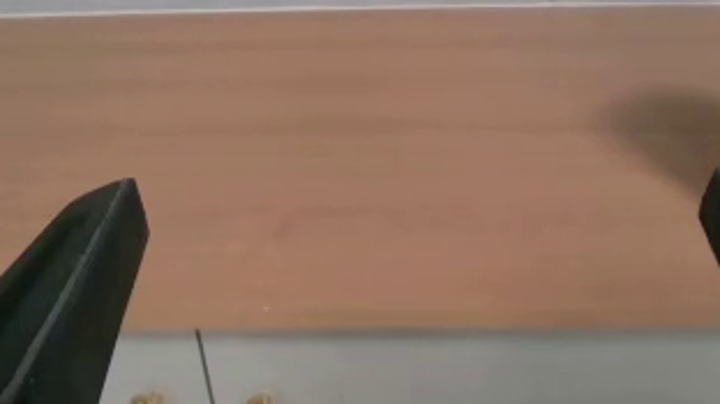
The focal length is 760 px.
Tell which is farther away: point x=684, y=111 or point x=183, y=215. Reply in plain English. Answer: Of the pair point x=684, y=111 and point x=183, y=215, the one farther out is point x=684, y=111.
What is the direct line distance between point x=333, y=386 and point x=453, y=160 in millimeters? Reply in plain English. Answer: The Euclidean distance from point x=333, y=386 to point x=453, y=160 measures 215 millimetres.
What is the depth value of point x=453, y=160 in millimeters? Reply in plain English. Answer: The z-distance from the camera to point x=453, y=160 is 616 millimetres.
